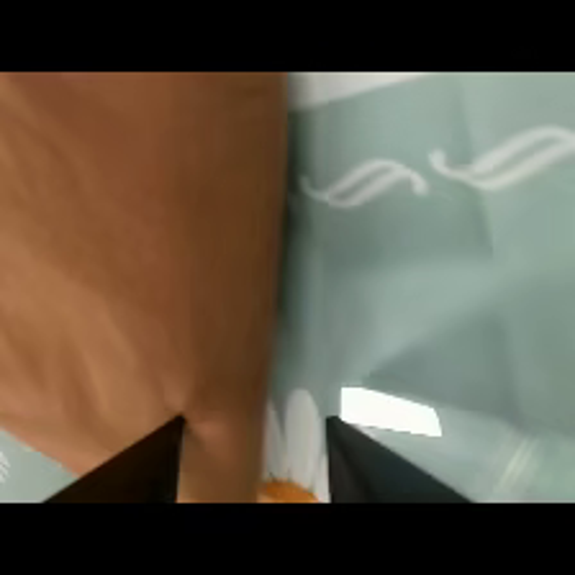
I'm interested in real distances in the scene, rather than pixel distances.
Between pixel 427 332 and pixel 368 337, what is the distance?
0.061 ft

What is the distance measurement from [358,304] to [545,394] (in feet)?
0.168

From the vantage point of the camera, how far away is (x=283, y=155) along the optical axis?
0.156 m

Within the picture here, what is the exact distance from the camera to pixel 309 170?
0.153 m

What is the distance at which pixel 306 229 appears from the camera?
16.3 centimetres

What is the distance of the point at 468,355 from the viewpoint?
5.85 inches

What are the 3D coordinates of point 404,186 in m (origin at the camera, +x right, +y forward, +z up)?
(0.036, 0.138, 0.031)

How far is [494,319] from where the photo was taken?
0.140 metres

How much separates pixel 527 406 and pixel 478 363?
0.015m

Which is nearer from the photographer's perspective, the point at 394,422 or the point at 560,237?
the point at 560,237

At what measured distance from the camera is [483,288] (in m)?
0.137

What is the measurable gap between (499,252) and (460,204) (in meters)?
0.014

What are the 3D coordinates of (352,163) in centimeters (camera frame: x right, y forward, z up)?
(2.5, 14.4, 3.8)

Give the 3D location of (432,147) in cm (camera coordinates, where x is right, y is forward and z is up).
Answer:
(4.0, 13.0, 3.8)

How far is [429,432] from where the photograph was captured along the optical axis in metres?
0.168

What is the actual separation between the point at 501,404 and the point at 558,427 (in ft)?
0.044

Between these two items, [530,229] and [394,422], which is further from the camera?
[394,422]

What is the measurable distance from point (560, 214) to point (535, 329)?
28 millimetres

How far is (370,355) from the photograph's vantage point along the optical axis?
0.169 metres

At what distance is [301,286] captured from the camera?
0.174 meters
